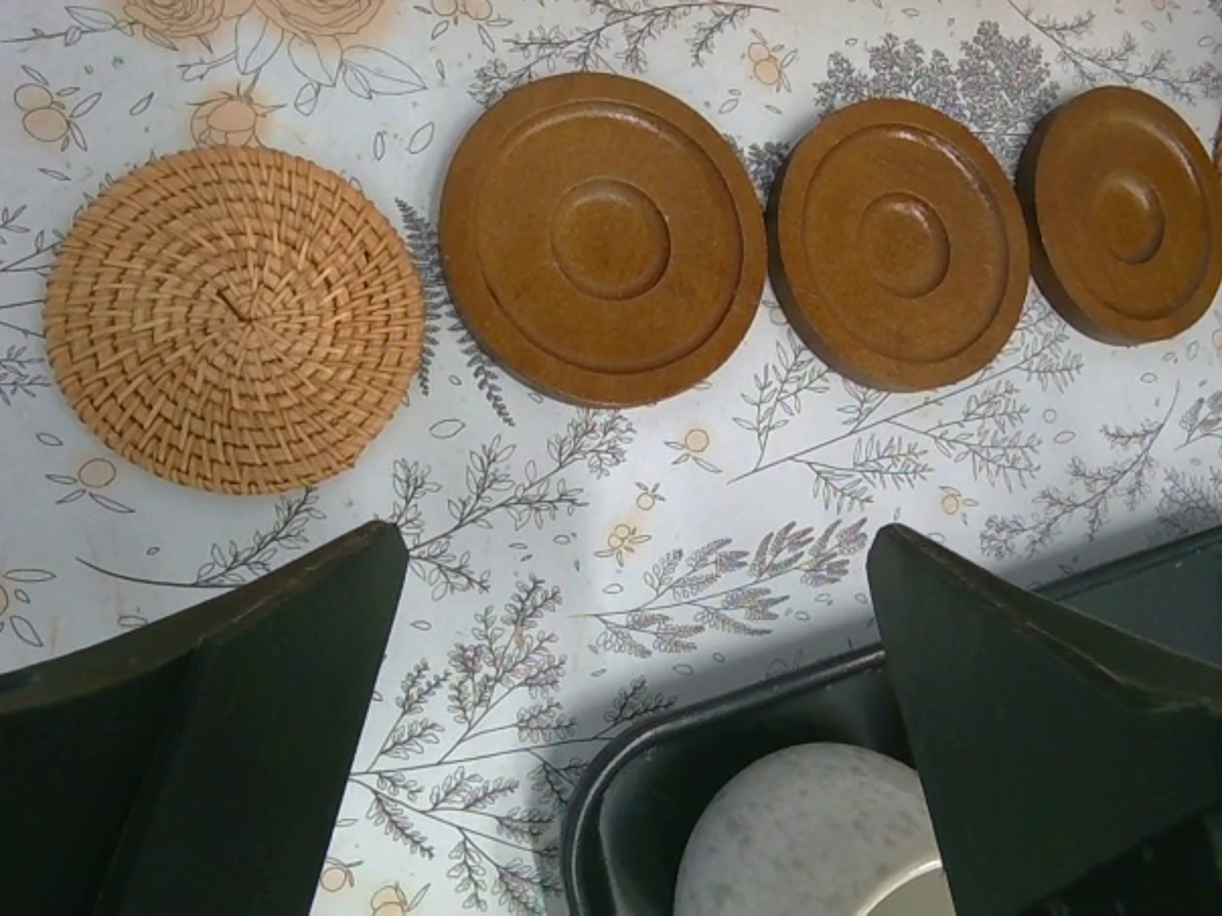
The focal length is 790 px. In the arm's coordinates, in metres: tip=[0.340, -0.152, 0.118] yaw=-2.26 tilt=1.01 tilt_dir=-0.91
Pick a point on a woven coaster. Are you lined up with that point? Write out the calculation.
Woven coaster: pixel (236, 302)
Spot straight below the gripper: (524, 530)
Offset right in the image ≈ -0.085 m
Offset up in the image ≈ 0.064 m
Image right, in the arm's axes = (cos(yaw), sin(yaw)) = (cos(-2.26), sin(-2.26)) = (-0.636, -0.772)
Image up, in the arm's axes = (-sin(yaw), cos(yaw)) = (0.772, -0.636)
Move = offset right * image right + offset up * image up = -0.085 * (-0.636, -0.772) + 0.064 * (0.772, -0.636) = (0.103, 0.025) m
Goal = tip + move = (0.340, -0.152) + (0.103, 0.025) = (0.443, -0.127) m
Distance to move = sqrt(0.103^2 + 0.025^2) = 0.106 m
Lined up (within 0.02 m)? 0.106 >= 0.02, so no
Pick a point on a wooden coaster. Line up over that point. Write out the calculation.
Wooden coaster: pixel (604, 238)
Spot straight below the gripper: (524, 530)
Offset right in the image ≈ 0.023 m
Offset up in the image ≈ 0.095 m
Image right, in the arm's axes = (cos(yaw), sin(yaw)) = (cos(-2.26), sin(-2.26)) = (-0.636, -0.772)
Image up, in the arm's axes = (-sin(yaw), cos(yaw)) = (0.772, -0.636)
Move = offset right * image right + offset up * image up = 0.023 * (-0.636, -0.772) + 0.095 * (0.772, -0.636) = (0.059, -0.078) m
Goal = tip + move = (0.340, -0.152) + (0.059, -0.078) = (0.399, -0.230) m
Distance to move = sqrt(0.059^2 + (-0.078)^2) = 0.098 m
Lined up before the move (within 0.02 m)? 0.098 >= 0.02, so no
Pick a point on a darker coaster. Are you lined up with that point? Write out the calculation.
Darker coaster: pixel (1119, 185)
Spot straight below the gripper: (524, 530)
Offset right in the image ≈ 0.248 m
Offset up in the image ≈ 0.144 m
Image right, in the arm's axes = (cos(yaw), sin(yaw)) = (cos(-2.26), sin(-2.26)) = (-0.636, -0.772)
Image up, in the arm's axes = (-sin(yaw), cos(yaw)) = (0.772, -0.636)
Move = offset right * image right + offset up * image up = 0.248 * (-0.636, -0.772) + 0.144 * (0.772, -0.636) = (-0.047, -0.283) m
Goal = tip + move = (0.340, -0.152) + (-0.047, -0.283) = (0.293, -0.435) m
Distance to move = sqrt((-0.047)^2 + (-0.283)^2) = 0.287 m
Lined up (within 0.02 m)? 0.287 >= 0.02, so no
